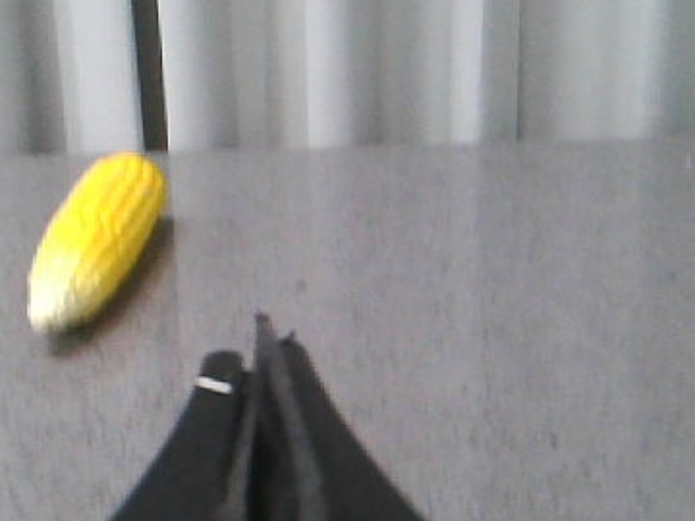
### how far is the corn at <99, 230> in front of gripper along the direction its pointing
Roughly 13.3 in

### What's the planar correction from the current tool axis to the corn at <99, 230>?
3.0 in left, then 5.1 in down

